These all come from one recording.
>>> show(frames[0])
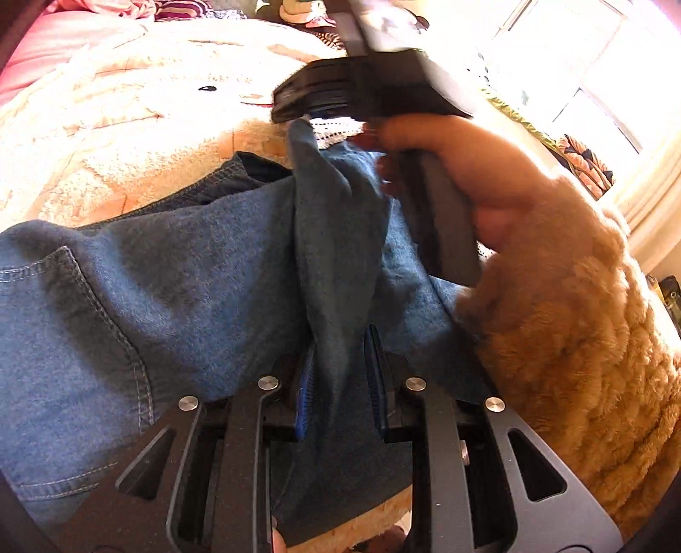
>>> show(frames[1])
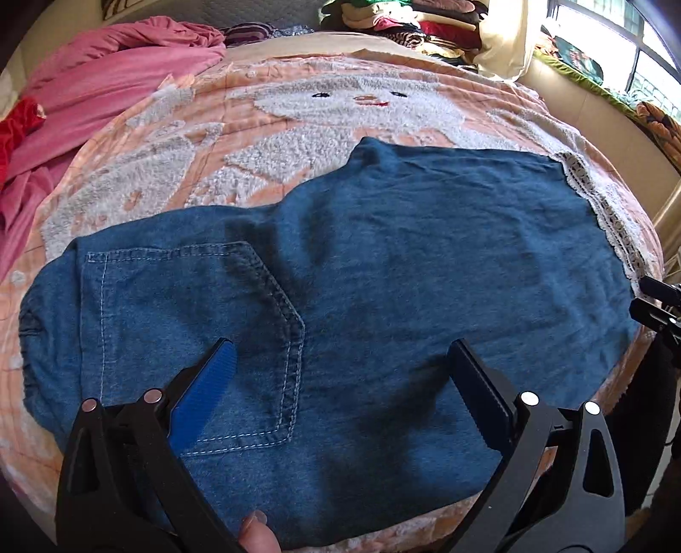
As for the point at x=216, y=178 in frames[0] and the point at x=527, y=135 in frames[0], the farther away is the point at x=527, y=135 in frames[0].
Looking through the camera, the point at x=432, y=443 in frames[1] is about 0.09 m away.
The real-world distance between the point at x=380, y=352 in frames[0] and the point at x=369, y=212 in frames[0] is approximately 0.09 m.
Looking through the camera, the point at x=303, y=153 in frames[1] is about 0.21 m away.
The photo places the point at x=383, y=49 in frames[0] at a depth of 0.09 m.
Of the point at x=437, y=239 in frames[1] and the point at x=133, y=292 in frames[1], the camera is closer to the point at x=133, y=292 in frames[1].
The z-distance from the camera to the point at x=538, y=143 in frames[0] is 1.11 m.
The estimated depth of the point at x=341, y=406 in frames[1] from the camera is 0.10 m.
